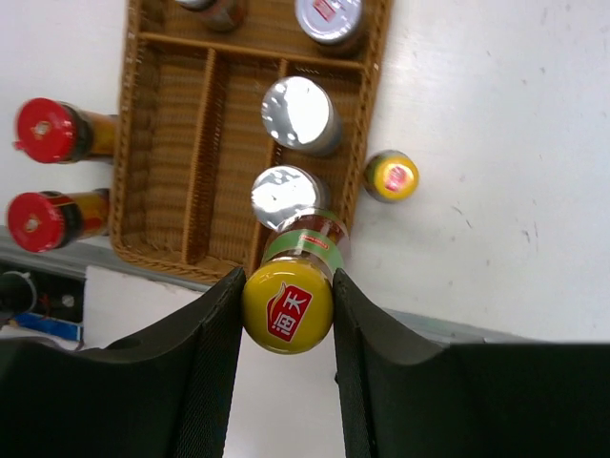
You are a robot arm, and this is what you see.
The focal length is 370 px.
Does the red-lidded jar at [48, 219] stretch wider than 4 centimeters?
Yes
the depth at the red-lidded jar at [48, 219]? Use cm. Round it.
Approximately 39 centimeters.
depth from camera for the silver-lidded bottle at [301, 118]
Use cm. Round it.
Roughly 31 centimeters.
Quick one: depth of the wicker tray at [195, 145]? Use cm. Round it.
The depth is 43 centimeters.
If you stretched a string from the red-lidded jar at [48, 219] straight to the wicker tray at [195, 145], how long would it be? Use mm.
Around 175 millimeters.
